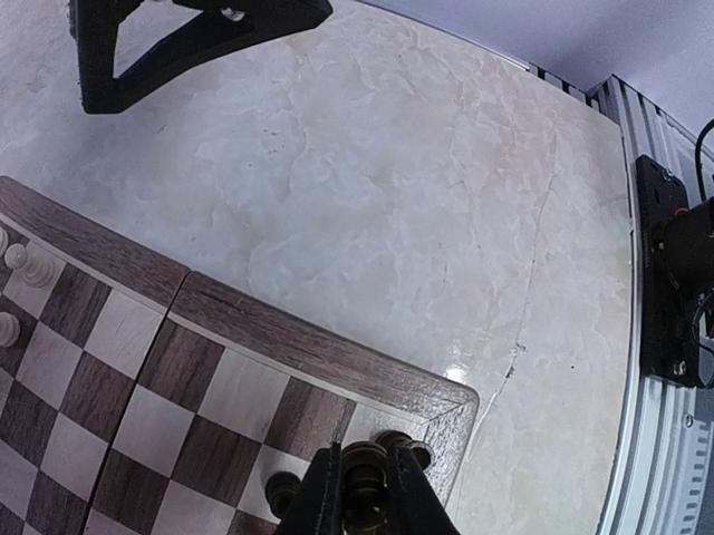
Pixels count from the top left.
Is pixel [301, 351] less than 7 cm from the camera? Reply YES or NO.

NO.

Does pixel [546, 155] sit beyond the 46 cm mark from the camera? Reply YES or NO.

NO.

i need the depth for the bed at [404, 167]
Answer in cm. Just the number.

Can't see any bed.

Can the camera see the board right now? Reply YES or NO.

YES.

